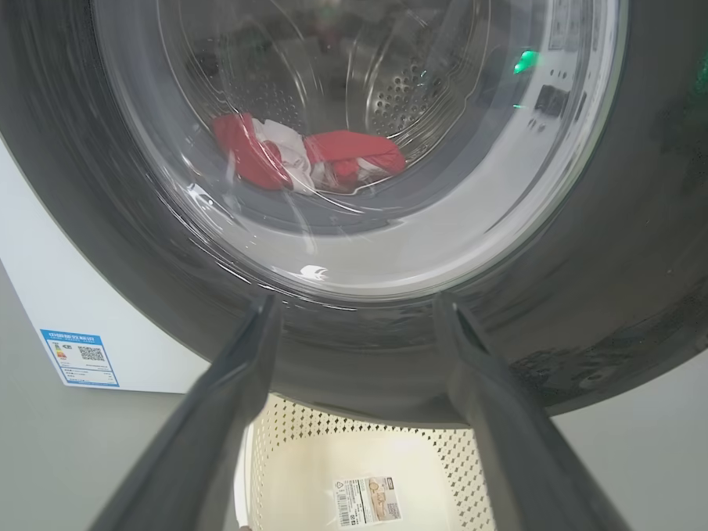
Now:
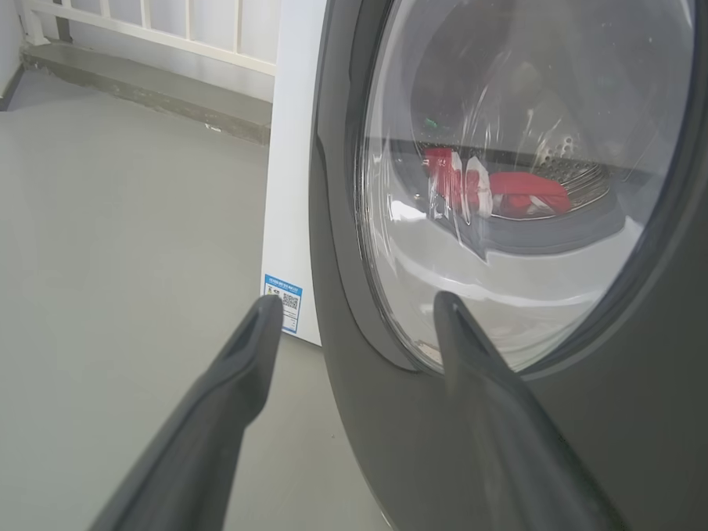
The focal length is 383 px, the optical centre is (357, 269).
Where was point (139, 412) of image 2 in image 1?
out of view
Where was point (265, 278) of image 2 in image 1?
[43, 334]
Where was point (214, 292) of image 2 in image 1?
out of view
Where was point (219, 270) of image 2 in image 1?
[1, 324]
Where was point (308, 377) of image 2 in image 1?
[150, 429]
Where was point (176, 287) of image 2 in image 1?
out of view
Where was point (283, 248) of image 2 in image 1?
[47, 288]
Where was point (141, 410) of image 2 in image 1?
out of view
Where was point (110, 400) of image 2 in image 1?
out of view
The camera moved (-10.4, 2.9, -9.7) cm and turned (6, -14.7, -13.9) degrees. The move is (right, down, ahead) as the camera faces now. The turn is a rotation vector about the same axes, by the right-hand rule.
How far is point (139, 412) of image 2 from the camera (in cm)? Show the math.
Match in image 1: out of view, so can't triangulate
Depth by eye ≈ 48.3 cm
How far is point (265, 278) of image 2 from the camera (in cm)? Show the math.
Match in image 1: (43, 334)
Lens distortion: too large to triangulate
Depth by eye ≈ 57.4 cm
